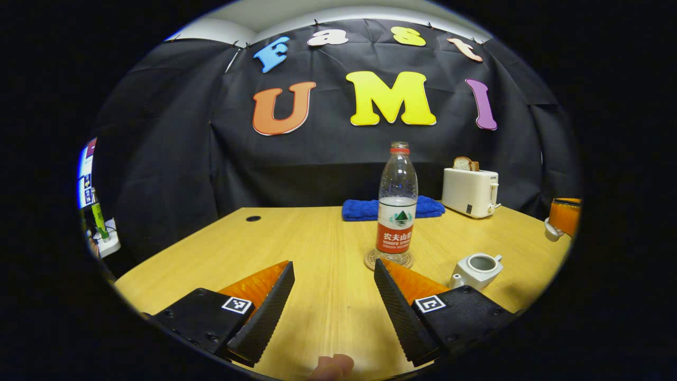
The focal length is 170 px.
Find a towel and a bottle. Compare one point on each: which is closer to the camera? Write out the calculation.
Towel: at (360, 210), depth ≈ 51.6 cm
Bottle: at (398, 189), depth ≈ 23.1 cm
Compare the depths: 23.1 < 51.6
Closer: bottle
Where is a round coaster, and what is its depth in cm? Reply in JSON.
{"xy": [370, 258], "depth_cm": 28.0}
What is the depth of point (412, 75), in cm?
50.4
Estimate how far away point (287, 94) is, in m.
0.60
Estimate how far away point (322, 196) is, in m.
0.65
